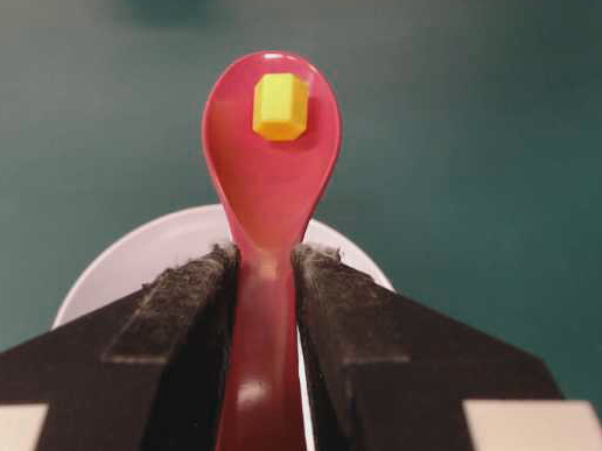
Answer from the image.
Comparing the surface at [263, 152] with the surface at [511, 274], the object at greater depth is the surface at [511, 274].
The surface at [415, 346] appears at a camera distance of 9.3 centimetres.
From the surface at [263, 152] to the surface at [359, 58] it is 34.0 centimetres.
